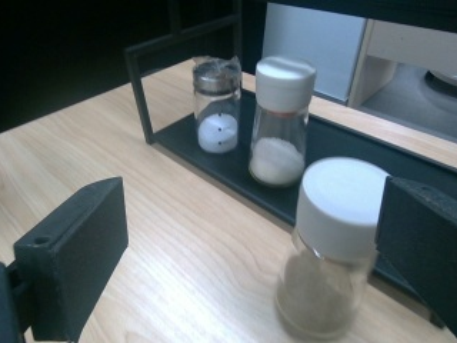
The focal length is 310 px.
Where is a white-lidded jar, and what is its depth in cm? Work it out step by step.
Location: (280, 120)
Endpoints: (277, 186), (286, 59)
Span in the image = √((286 − 277)² + (186 − 59)²) = 127 px
Real span ≈ 13.7 cm
Distance = focal length × real span / span in the image = 310 × 13.7 / 127 = 33.4 cm
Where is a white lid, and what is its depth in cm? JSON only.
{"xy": [332, 250], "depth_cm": 18.1}
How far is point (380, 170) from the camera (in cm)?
19.2
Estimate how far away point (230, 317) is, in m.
0.264
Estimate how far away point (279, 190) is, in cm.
36.2
